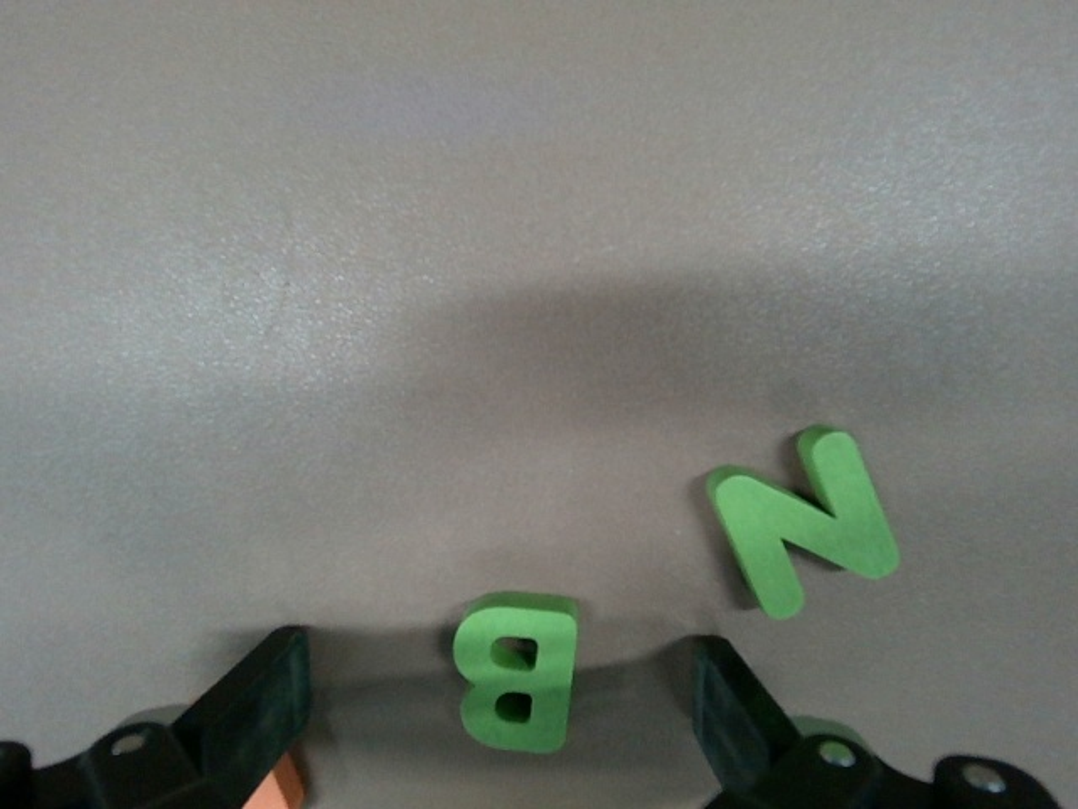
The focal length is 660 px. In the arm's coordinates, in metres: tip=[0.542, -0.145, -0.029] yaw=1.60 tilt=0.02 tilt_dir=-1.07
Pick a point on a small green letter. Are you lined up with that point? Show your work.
Small green letter: pixel (514, 644)
Where the gripper would land: (503, 658)
Gap right in the image ~ 0.004 m
Gap up in the image ~ 0.015 m
Image right, in the arm's axes = (cos(yaw), sin(yaw)) = (cos(1.60), sin(1.60)) = (-0.029, 1.000)
Image up, in the arm's axes = (-sin(yaw), cos(yaw)) = (-1.000, -0.029)
Move = gap right * image right + gap up * image up = 0.004 * (-0.029, 1.000) + 0.015 * (-1.000, -0.029) = (-0.015, 0.004) m
Target = tip + move = (0.542, -0.145) + (-0.015, 0.004) = (0.527, -0.141) m
Length of the move = sqrt((-0.015)**2 + 0.004**2) = 0.016 m
Lined up (within 0.02 m)? 0.016 < 0.02, so yes
